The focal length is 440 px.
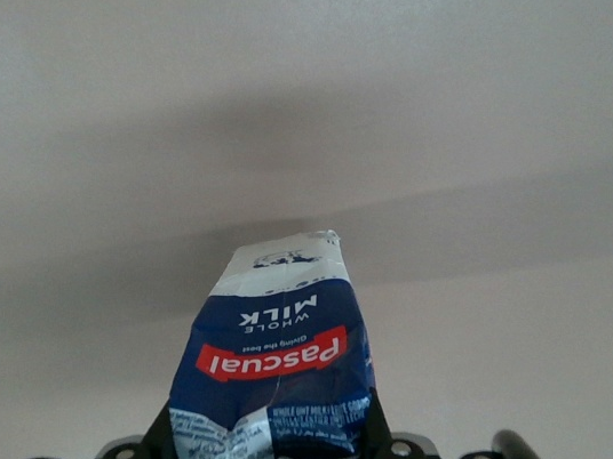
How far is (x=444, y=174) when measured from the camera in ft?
1.195

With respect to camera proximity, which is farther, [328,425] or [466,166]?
[466,166]

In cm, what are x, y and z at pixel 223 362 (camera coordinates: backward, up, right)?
(-16.9, -5.2, -3.2)

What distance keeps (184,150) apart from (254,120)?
6.3 centimetres

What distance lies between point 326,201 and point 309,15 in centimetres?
14.2

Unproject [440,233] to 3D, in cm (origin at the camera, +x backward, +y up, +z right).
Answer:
(-38.5, -0.4, 11.6)

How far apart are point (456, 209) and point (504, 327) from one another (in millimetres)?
134

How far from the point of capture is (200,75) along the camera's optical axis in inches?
13.42

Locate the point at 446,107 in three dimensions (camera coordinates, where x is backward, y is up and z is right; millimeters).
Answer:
(-344, 94, 108)

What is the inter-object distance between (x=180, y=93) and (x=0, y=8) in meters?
0.139

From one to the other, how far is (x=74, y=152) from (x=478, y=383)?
0.437 m

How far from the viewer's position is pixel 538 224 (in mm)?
379

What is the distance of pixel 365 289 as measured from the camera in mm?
408

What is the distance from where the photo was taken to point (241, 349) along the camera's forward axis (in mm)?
176

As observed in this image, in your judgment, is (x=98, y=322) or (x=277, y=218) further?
(x=98, y=322)

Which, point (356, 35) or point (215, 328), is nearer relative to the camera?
point (215, 328)

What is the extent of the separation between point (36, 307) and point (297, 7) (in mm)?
366

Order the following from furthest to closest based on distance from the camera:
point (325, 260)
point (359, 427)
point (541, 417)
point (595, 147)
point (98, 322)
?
point (541, 417), point (98, 322), point (595, 147), point (325, 260), point (359, 427)

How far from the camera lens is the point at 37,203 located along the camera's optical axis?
15.15 inches

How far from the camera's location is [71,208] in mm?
386

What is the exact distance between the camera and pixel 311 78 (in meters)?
0.339

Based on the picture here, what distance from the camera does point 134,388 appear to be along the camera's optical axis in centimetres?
46.4

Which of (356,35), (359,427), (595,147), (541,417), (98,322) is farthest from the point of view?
(541,417)
